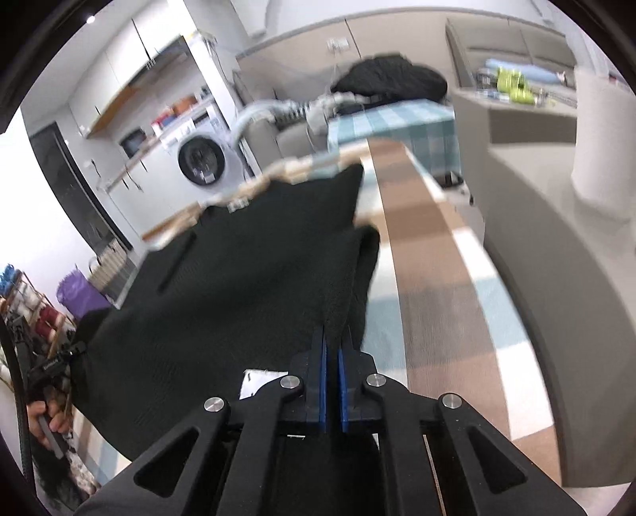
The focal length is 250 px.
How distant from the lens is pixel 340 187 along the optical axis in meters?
0.344

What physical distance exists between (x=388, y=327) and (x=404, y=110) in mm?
1422

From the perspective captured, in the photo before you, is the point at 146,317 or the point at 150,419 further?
the point at 146,317

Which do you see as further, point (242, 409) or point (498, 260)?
point (498, 260)

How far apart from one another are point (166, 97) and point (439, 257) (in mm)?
3576

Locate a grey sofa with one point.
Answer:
[557, 222]

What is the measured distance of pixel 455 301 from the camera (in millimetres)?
180

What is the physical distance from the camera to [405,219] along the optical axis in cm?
27.2

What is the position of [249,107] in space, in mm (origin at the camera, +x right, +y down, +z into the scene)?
(-613, -1319, 1522)

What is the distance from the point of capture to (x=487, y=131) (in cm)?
47.3

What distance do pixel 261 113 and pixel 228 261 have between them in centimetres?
175.1

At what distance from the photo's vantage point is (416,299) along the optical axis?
19.6cm

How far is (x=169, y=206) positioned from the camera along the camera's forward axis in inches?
92.75

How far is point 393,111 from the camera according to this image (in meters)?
1.171

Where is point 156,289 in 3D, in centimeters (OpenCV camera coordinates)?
(-30.3, 2.6, 35.5)

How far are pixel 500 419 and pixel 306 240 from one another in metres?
0.258

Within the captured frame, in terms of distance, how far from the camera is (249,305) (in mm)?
234

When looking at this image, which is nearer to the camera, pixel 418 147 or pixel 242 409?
pixel 242 409
